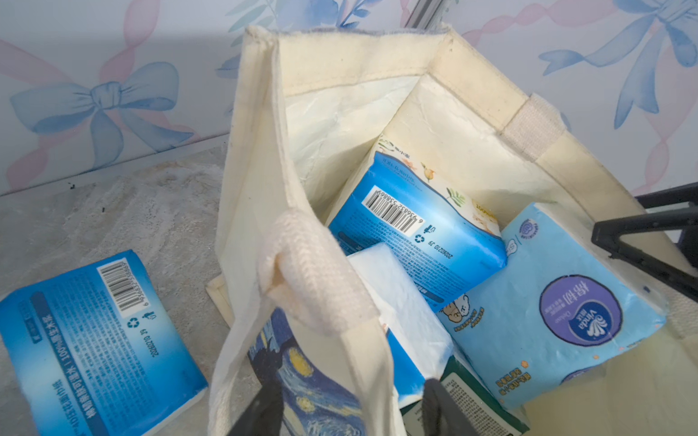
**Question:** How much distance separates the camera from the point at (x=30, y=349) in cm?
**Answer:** 21

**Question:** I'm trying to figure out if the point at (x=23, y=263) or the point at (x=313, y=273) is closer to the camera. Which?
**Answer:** point at (x=313, y=273)

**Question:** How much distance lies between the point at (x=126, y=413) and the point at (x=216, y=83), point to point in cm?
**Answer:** 34

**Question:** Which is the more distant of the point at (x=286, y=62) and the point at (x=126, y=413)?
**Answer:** point at (x=126, y=413)

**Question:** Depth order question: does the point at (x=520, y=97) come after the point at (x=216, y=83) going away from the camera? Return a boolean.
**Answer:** false

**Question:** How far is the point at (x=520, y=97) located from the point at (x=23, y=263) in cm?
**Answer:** 44

